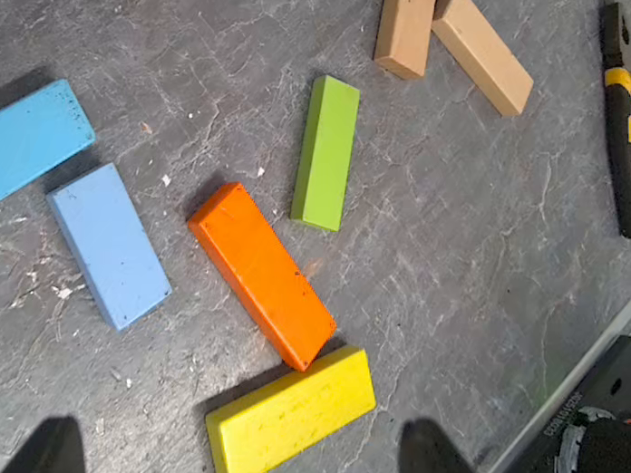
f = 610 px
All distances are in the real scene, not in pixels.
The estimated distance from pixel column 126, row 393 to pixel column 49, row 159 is 10.1 centimeters.
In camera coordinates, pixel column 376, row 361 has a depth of 36.0 centimeters.
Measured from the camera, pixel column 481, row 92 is 41.7 centimeters away.
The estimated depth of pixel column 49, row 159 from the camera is 23.2 centimeters.
